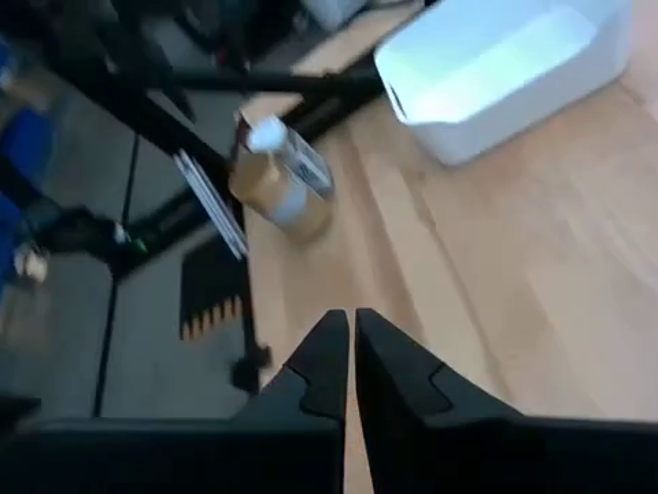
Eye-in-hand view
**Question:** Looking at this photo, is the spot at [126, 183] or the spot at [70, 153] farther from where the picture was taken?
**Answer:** spot at [70, 153]

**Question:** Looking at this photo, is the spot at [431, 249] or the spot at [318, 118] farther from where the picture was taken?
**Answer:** spot at [318, 118]

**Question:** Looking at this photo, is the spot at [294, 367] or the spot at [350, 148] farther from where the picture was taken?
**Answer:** spot at [350, 148]

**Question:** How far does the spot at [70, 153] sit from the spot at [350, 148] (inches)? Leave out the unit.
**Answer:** 144.2

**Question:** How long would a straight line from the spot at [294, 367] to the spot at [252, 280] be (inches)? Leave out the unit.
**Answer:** 18.9

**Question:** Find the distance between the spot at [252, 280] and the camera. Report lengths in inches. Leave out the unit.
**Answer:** 21.4

